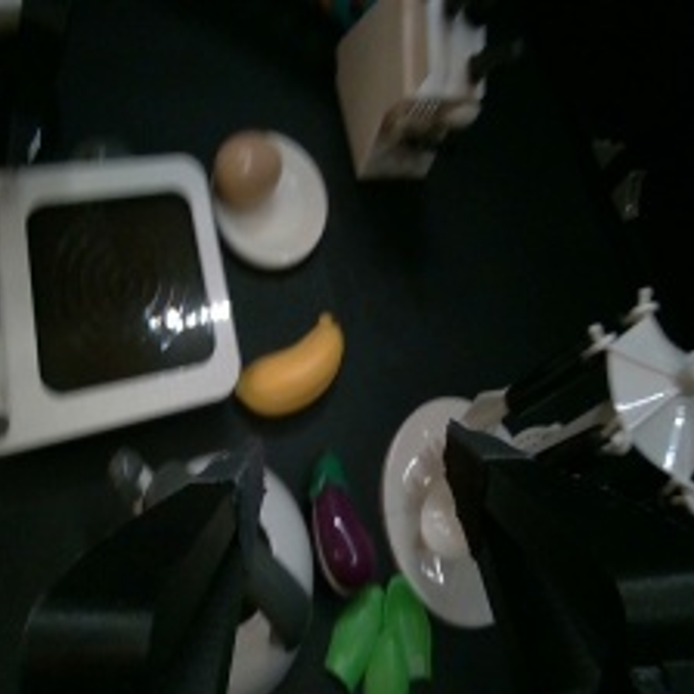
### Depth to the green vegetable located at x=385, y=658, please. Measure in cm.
It's about 36.5 centimeters away.

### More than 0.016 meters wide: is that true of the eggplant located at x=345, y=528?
yes

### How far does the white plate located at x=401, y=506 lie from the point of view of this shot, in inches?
The camera is 16.0 inches from the white plate located at x=401, y=506.

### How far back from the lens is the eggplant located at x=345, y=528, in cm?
Estimated at 35.1 centimeters.

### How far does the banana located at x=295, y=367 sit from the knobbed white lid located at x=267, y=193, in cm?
Estimated: 12.7 centimeters.

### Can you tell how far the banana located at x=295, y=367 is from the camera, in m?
Estimated at 0.392 meters.

